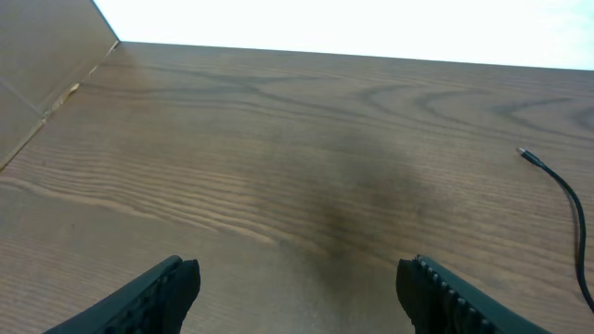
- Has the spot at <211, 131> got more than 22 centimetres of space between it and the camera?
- Yes
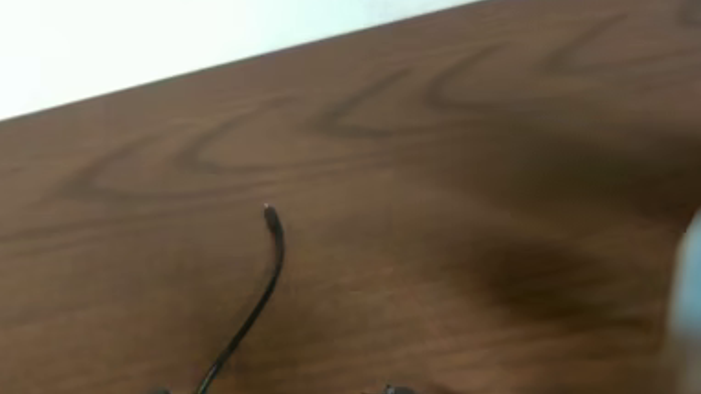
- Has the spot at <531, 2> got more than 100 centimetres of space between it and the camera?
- No
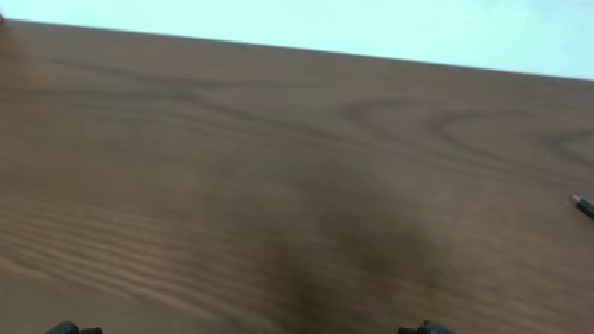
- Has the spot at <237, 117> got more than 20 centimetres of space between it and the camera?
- Yes
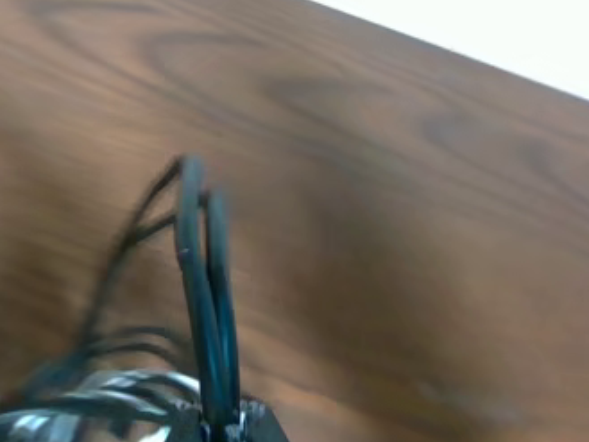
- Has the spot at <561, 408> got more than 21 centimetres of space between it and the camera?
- Yes
